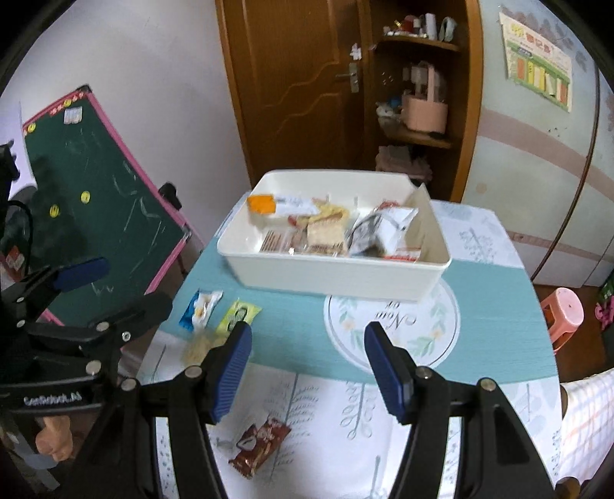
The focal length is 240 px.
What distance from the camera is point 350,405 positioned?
0.757 feet

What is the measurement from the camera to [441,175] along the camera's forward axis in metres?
0.892

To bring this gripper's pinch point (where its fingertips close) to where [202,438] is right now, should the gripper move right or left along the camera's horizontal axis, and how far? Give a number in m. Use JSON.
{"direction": "left", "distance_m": 0.030}

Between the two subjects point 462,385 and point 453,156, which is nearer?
point 462,385

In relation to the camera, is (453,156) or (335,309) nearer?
(335,309)

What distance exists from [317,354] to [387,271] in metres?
0.135

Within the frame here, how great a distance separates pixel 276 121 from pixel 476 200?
4.185ft

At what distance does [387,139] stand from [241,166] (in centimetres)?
102.7

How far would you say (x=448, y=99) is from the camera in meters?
0.657

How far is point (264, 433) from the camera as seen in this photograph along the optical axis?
20.5cm

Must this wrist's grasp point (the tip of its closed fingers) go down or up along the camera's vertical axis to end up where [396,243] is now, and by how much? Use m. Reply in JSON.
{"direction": "up", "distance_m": 0.065}

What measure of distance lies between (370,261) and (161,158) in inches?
41.63

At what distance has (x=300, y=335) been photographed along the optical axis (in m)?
0.303

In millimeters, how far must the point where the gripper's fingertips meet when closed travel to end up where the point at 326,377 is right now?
165

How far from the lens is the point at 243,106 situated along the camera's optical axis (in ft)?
4.237

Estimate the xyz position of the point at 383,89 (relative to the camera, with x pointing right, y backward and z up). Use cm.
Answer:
(44.0, -102.7, 101.0)

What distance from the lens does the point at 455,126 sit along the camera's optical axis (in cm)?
65.9

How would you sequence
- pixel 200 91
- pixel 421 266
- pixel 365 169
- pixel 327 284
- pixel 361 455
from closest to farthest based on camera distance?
pixel 361 455 < pixel 421 266 < pixel 327 284 < pixel 200 91 < pixel 365 169

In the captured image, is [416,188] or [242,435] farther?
[416,188]

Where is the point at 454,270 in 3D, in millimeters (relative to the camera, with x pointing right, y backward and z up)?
(255, -349, -10)

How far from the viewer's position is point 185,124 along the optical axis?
925 mm

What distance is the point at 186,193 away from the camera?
106.7 centimetres

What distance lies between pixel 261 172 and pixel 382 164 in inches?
37.09

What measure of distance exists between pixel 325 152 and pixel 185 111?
93.6 cm

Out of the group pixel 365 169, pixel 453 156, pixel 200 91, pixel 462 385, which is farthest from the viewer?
pixel 365 169

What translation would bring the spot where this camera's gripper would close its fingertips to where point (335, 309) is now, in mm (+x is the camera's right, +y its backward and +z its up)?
(38, -198, -27)

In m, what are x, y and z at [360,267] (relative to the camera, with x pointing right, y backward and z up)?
(0.063, -0.276, -0.004)
